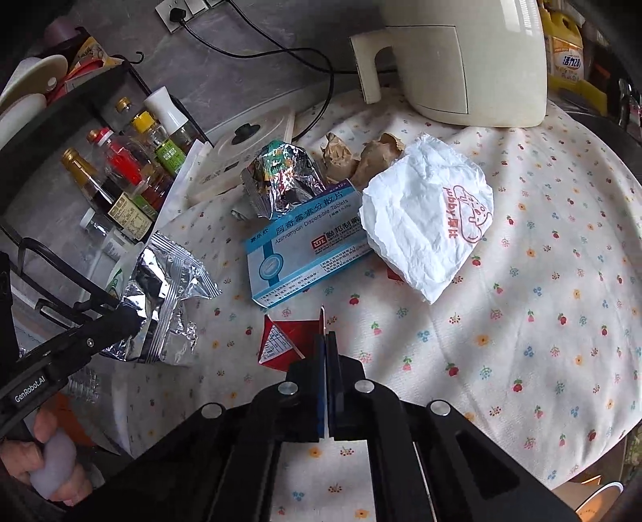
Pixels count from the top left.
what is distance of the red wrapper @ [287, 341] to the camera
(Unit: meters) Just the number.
0.126
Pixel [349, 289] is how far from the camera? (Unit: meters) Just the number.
0.167
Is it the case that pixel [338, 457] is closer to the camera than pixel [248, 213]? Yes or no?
Yes.
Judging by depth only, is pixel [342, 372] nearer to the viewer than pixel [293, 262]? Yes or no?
Yes.
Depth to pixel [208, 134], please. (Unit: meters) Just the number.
0.433
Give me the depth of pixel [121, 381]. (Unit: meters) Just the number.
0.208
